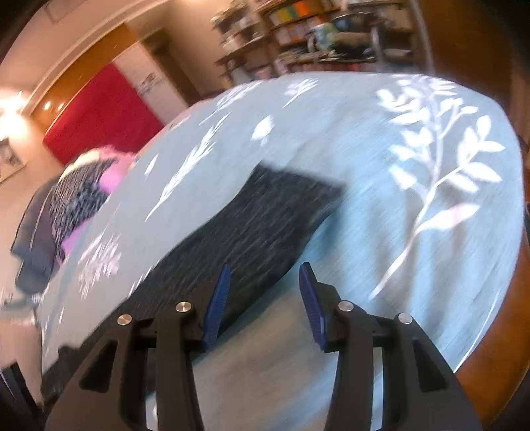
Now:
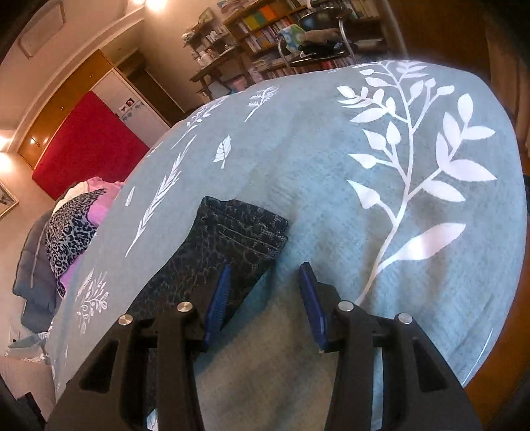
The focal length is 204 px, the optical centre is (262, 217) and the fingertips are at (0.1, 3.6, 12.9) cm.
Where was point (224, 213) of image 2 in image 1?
[273, 182]
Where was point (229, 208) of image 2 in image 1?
[280, 177]
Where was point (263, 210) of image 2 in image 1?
[318, 178]
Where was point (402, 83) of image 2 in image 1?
[435, 98]
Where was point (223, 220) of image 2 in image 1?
[268, 190]
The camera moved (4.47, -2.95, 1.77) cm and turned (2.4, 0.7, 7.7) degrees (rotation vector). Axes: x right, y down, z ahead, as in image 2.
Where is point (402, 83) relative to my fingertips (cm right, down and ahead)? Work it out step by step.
Match in image 1: (435, 98)
Lens distortion: too large to triangulate
Estimated depth ~ 14.8 cm
Right of the camera ~ 15.6 cm
Down from the camera ~ -14.8 cm
Offset = (right, down, depth) - fingertips = (15.6, -14.8, 14.8) - (0.1, 3.6, 12.9) = (15.5, -18.4, 1.9) cm
Would closing now pinch that exact spot? no
